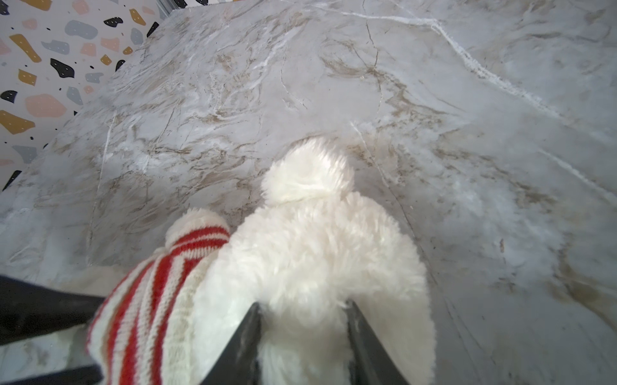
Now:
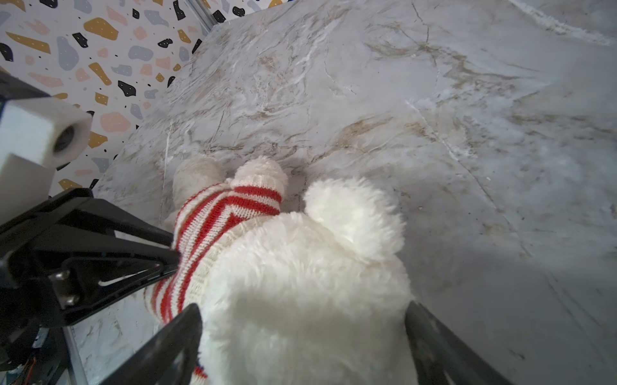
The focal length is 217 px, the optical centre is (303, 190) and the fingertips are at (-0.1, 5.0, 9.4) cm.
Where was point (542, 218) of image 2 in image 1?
[449, 249]
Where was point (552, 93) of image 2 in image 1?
[469, 132]
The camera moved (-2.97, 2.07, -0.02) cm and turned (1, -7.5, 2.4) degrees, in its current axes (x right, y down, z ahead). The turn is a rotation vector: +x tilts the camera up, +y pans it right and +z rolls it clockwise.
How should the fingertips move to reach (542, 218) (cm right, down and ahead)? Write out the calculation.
Match in image 1: (449, 249)
Lens distortion: small
With the camera's turn undone = (449, 249) rotated by (-1, 7.5, -2.4) degrees = (498, 252)
Parallax in x = 498 − 542 = -44 px
Pixels from centre = 498 − 303 = 195 px
Depth = (focal length × move right − pixels from centre × move ahead) / parallax = (217 × (-2.97) − 195 × (-0.02)) / (-44) = (-644.49 − (-3.9)) / (-44) = -640.59 / (-44) = 14.6 cm
Right of the camera = (x − centre x) × depth / focal length = (542 − 303) × 14.6 / 217 = 16.1 cm
Down from the camera = (y − centre y) × depth / focal length = (218 − 190) × 14.6 / 217 = 1.9 cm
Offset = (right, down, depth) − fingertips = (16.1, 1.9, 14.6) − (-0.1, 5.0, 9.4) = (16.2, -3.1, 5.2) cm
Between the fingers? no
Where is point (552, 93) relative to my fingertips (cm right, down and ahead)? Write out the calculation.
Match in image 1: (469, 132)
Lens distortion: small
With the camera's turn undone = (469, 132) rotated by (-1, 7.5, -2.4) degrees = (515, 121)
Parallax in x = 515 − 552 = -37 px
Pixels from centre = 515 − 303 = 212 px
Depth = (focal length × move right − pixels from centre × move ahead) / parallax = (217 × (-2.97) − 212 × (-0.02)) / (-37) = (-644.49 − (-4.24)) / (-37) = -640.25 / (-37) = 17.3 cm
Right of the camera ≈ 19.8 cm
Down from the camera ≈ -7.2 cm
Offset = (right, down, depth) − fingertips = (19.8, -7.2, 17.3) − (-0.1, 5.0, 9.4) = (19.9, -12.2, 7.9) cm
Between the fingers? no
